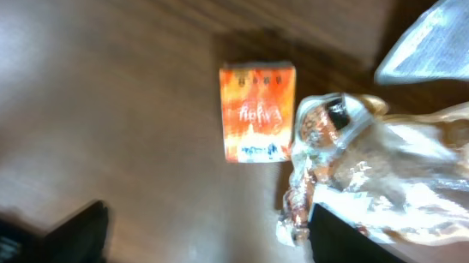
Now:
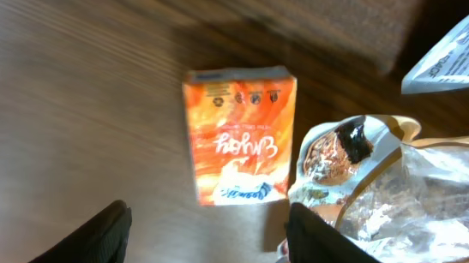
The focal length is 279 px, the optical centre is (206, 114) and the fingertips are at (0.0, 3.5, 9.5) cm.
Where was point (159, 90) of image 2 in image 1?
[202, 76]
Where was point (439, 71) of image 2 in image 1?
[404, 68]
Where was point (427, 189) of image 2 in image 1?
[397, 157]
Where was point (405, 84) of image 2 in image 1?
[378, 76]
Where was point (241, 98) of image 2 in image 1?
[257, 81]
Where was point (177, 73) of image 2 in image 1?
[216, 65]
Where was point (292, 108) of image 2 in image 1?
[292, 89]
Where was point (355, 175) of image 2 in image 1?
[339, 140]
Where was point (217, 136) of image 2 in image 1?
[240, 108]
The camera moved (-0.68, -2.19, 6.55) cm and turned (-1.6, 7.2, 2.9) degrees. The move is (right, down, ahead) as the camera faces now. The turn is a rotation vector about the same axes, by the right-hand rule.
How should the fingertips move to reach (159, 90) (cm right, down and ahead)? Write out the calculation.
Match in image 1: (202, 76)
Lens distortion: small
Corrected for the turn = (202, 76) rotated by (1.6, -7.2, -2.9) degrees = (164, 69)
Shift in y = 69 - 90 = -21 px
Pixels from centre = 69 - 114 = -45 px
Depth = (focal length * move down - pixels from centre * move ahead) / shift = (279 * (-2.19) - (-45) * 6.55) / (-21) = (-611.01 - (-294.75)) / (-21) = -316.26 / (-21) = 15.1 cm
Right of the camera = (x - centre x) * depth / focal length = (159 - 206) * 15.1 / 279 = -2.5 cm
Down from the camera = (y - centre y) * depth / focal length = (90 - 114) * 15.1 / 279 = -1.3 cm
From the fingertips = (right, down, depth) - fingertips = (-2.5, -1.3, 15.1) - (0.0, 3.5, 9.5) = (-2.5, -4.8, 5.6) cm
Between the fingers? no
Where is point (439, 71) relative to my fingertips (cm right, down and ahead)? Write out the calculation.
Match in image 1: (404, 68)
Lens distortion: small
Corrected for the turn = (404, 68) rotated by (1.6, -7.2, -2.9) degrees = (354, 55)
Shift in x = 354 - 439 = -85 px
Pixels from centre = 354 - 206 = 148 px
Depth = (focal length * move right - pixels from centre * move ahead) / shift = (279 * (-0.68) - 148 * 6.55) / (-85) = (-189.72 - 969.4) / (-85) = -1159.12 / (-85) = 13.6 cm
Right of the camera = (x - centre x) * depth / focal length = (439 - 206) * 13.6 / 279 = 11.4 cm
Down from the camera = (y - centre y) * depth / focal length = (71 - 114) * 13.6 / 279 = -2.1 cm
From the fingertips = (right, down, depth) - fingertips = (11.4, -2.1, 13.6) - (0.0, 3.5, 9.5) = (11.4, -5.6, 4.1) cm
Between the fingers? no
